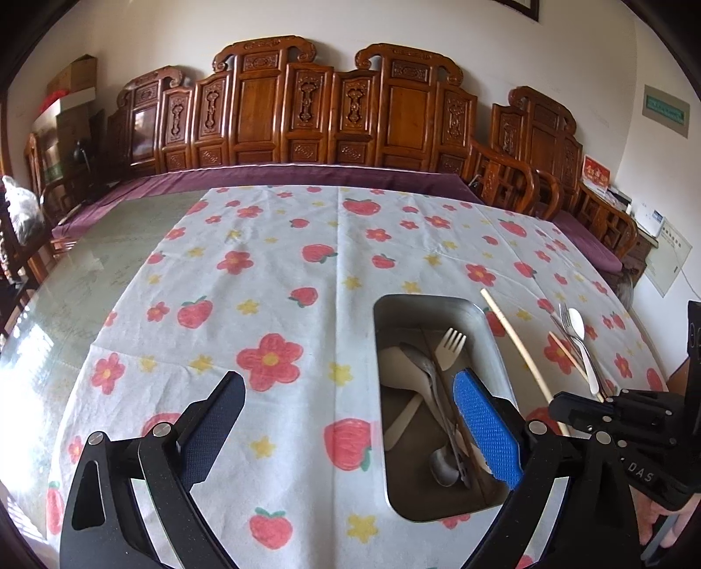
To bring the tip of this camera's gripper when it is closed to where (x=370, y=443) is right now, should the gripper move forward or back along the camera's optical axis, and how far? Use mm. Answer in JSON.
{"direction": "forward", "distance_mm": 81}

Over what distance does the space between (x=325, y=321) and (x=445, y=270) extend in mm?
212

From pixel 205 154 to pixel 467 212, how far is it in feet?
4.056

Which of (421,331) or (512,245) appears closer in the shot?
(421,331)

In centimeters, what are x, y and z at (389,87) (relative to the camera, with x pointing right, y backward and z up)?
(18.1, -95.6, 97.3)

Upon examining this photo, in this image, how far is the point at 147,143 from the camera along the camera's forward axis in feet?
3.276

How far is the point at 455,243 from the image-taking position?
471mm

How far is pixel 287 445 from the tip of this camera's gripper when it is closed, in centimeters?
12.9

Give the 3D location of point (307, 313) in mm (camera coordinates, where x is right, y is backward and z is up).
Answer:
(-50, -317, -18)

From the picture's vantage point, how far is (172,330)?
275mm

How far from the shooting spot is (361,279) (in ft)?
1.214

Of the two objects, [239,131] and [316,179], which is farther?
[239,131]

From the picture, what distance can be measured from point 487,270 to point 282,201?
0.426 meters

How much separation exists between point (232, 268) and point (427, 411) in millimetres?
316

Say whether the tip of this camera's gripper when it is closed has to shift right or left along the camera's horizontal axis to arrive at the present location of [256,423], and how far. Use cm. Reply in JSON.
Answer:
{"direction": "left", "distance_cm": 8.4}

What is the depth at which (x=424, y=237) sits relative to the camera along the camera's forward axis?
47.3 cm

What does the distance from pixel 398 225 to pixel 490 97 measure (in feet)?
3.939

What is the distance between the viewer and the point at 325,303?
13.03 inches

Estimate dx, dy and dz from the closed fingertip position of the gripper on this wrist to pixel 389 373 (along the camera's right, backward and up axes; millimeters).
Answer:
(37, -111, -35)

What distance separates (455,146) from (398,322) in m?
1.196

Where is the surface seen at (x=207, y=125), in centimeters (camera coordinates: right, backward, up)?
(-71.3, -100.2, 85.9)

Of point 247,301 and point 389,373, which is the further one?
point 247,301

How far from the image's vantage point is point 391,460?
0.199 m

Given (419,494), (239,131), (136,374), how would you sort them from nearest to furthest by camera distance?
(419,494) < (136,374) < (239,131)

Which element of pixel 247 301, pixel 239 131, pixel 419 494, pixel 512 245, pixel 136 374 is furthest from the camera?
pixel 239 131

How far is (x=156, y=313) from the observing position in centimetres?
29.1

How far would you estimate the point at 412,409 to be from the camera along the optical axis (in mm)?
229
